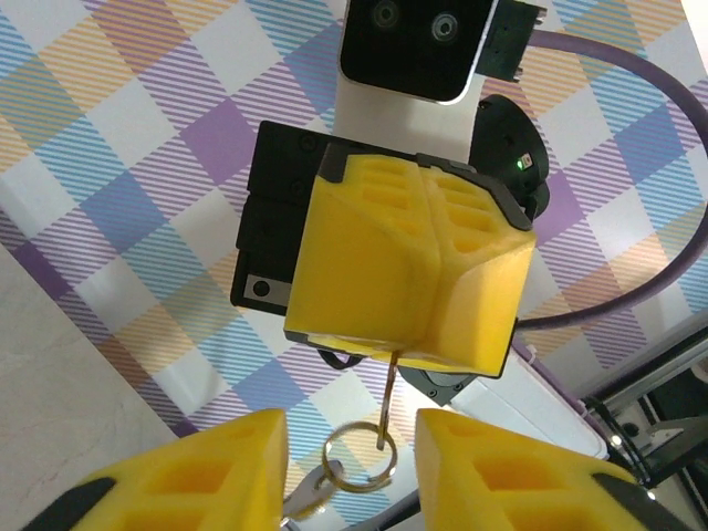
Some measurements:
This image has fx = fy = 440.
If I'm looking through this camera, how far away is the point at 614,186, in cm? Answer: 66.7
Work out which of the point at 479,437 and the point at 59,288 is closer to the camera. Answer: point at 479,437
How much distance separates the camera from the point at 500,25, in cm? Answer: 13.2
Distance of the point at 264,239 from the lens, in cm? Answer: 15.0
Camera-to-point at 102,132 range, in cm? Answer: 58.8
